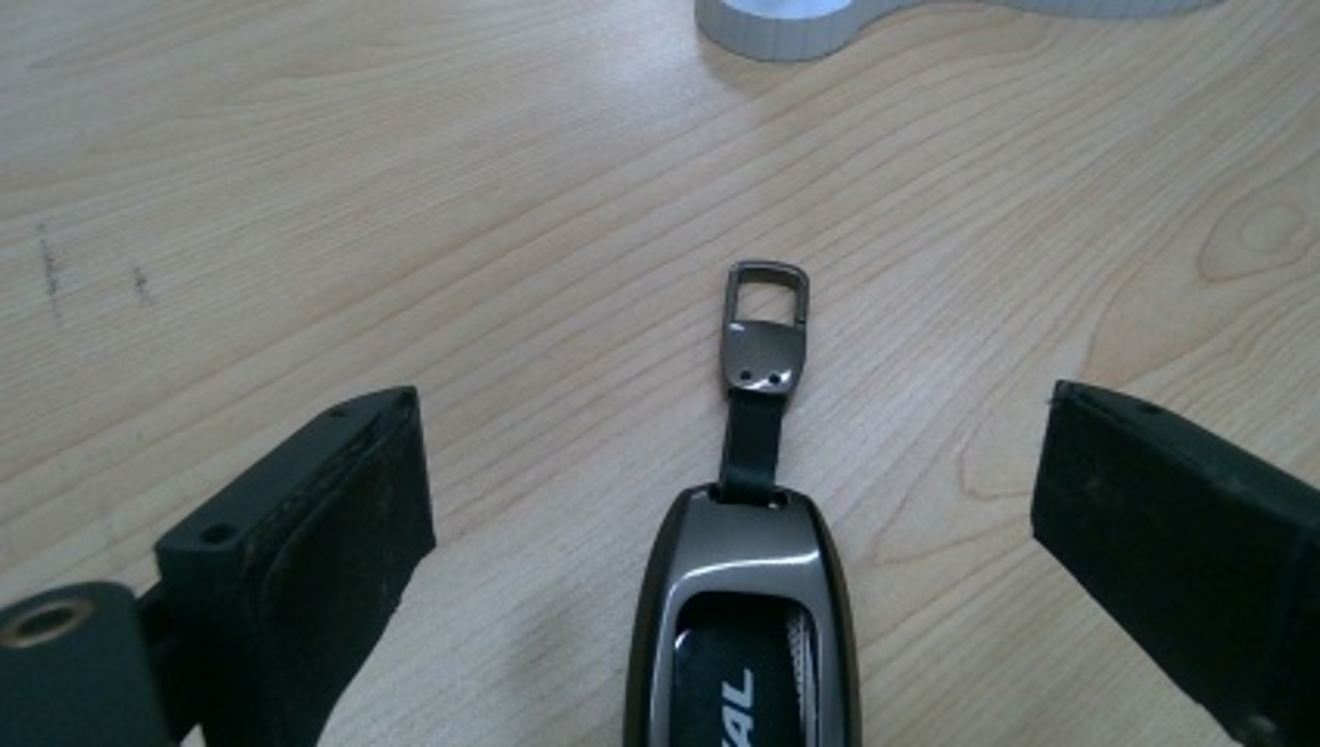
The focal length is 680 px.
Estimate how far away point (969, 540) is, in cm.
14.7
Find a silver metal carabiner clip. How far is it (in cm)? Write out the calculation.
Location: (764, 347)
Endpoints: (727, 326), (804, 331)
Size in the image = √((804 − 727)² + (331 − 326)²) = 77 px
Physical size ≈ 1.9 cm
Distance from the camera = focal length × physical size / size in the image = 680 × 1.9 / 77 = 16.8 cm
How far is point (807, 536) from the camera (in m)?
0.129
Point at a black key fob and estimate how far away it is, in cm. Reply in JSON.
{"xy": [745, 661], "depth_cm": 12.4}
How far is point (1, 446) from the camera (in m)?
0.161
